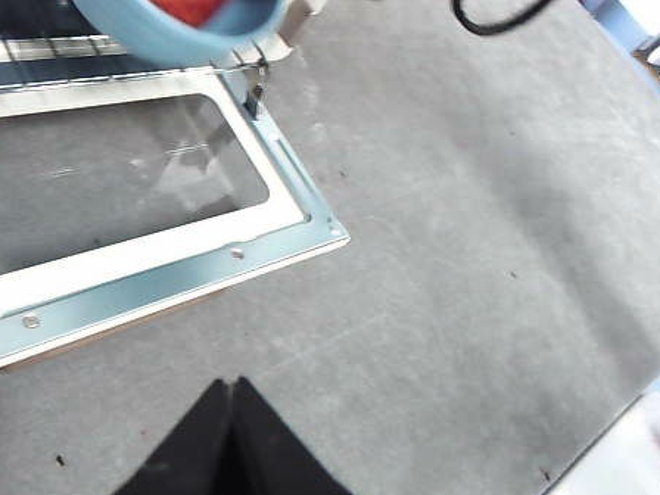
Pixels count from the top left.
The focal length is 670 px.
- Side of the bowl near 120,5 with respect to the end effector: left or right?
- Left
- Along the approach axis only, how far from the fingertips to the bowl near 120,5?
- 221 mm
